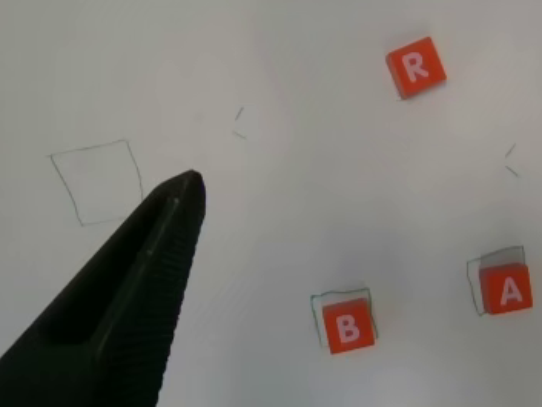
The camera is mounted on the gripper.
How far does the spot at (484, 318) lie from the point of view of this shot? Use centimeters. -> 32.6 cm
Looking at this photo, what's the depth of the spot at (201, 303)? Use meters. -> 0.338 m
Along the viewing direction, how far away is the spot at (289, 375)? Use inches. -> 13.2 in
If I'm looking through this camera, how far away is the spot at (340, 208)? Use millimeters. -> 329 mm
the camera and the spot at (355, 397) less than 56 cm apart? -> yes
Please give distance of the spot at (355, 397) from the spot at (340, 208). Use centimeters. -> 13.0 cm
